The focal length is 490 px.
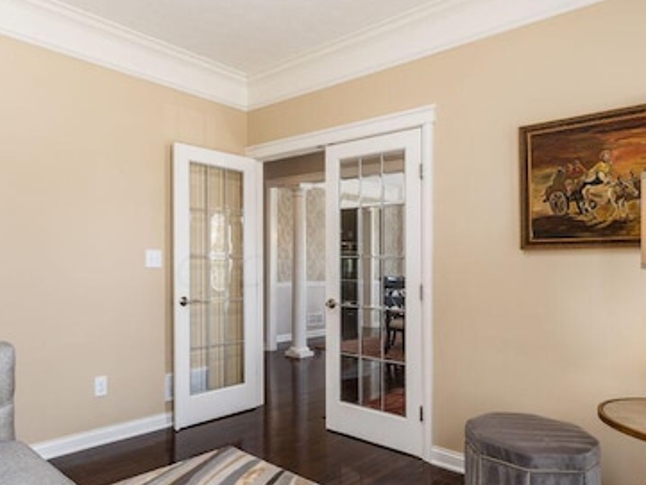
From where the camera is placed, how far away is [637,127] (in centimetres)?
232

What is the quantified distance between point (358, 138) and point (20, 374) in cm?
255

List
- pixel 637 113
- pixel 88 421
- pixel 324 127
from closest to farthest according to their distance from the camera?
pixel 637 113
pixel 88 421
pixel 324 127

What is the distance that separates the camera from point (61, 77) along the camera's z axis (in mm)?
2932

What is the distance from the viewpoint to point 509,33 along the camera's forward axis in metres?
2.75

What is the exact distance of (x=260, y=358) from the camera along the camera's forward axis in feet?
12.8

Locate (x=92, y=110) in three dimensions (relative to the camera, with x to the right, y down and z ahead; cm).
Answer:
(-149, -84, 306)

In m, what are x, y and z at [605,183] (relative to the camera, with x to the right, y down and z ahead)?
(1.31, -0.27, 2.40)

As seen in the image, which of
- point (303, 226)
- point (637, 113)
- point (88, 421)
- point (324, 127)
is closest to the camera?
point (637, 113)

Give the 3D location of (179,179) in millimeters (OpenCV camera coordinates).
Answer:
(-1035, -440, 3435)

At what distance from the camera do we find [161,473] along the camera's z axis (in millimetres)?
2558

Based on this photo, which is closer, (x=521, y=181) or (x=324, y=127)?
(x=521, y=181)

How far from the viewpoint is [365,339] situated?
3256 mm

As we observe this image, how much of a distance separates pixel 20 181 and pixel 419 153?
236 cm

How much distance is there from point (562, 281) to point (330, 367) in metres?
1.63

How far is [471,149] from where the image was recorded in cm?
284

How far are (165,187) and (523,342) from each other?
2510 millimetres

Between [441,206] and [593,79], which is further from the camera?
[441,206]

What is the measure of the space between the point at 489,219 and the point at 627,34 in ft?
3.35

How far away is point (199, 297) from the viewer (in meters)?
3.61

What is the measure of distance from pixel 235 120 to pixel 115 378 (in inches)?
86.3

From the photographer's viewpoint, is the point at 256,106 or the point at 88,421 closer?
the point at 88,421

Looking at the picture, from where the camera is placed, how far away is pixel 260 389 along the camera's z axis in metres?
3.90
